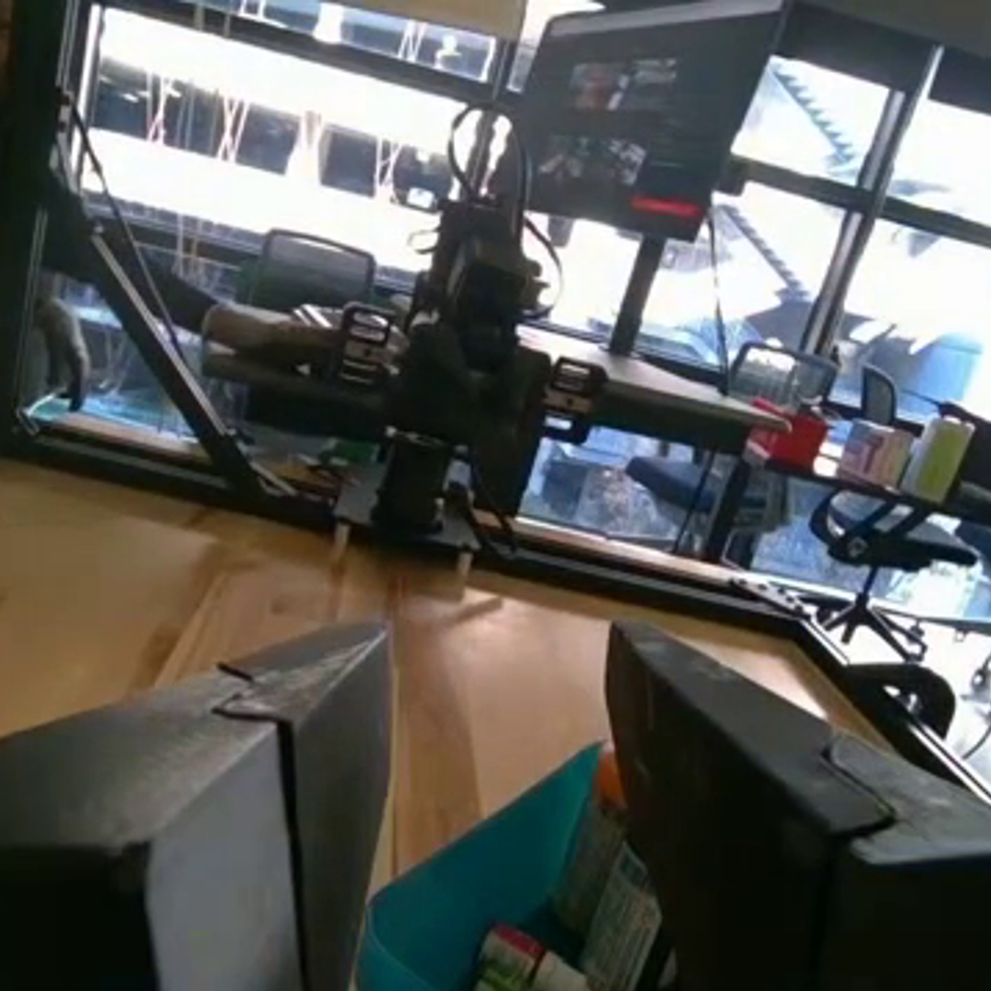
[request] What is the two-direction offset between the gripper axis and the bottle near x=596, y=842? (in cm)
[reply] Right by 5.8 cm; down by 20.3 cm.
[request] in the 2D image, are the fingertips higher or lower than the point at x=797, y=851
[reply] Higher.
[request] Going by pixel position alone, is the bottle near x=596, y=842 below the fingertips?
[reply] Yes.
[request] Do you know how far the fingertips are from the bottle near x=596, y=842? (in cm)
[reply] Around 28.8 cm.
